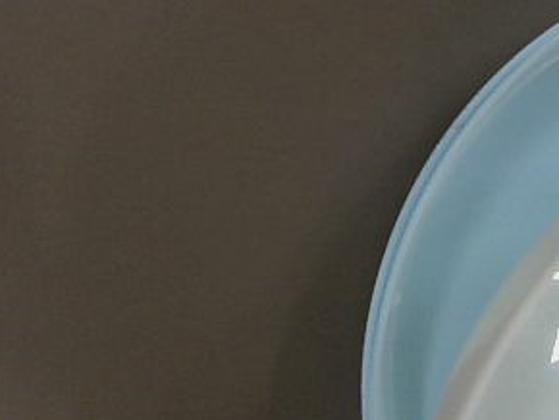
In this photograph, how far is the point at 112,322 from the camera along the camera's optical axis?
20.9cm

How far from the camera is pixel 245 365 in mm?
216

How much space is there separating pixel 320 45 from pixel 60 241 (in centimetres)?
7.2

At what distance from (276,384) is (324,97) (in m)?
0.069

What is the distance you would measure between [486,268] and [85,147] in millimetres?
96

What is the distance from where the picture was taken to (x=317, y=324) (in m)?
0.217

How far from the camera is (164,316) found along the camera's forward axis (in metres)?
0.211

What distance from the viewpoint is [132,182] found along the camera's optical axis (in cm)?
20.4

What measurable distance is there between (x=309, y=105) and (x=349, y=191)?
2.3 centimetres

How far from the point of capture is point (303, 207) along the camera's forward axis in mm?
211

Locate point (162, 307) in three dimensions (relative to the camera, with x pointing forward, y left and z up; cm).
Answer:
(21.0, 2.6, -2.2)

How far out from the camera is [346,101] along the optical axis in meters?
0.208

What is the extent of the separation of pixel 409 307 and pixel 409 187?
0.028m

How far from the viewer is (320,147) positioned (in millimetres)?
209

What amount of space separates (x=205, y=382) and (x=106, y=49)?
0.079m

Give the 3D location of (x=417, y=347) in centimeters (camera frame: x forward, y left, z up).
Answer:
(21.2, -3.2, -3.2)

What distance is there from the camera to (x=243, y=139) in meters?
0.206

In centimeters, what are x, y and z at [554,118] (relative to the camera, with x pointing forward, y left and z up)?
(20.9, -6.4, 2.1)
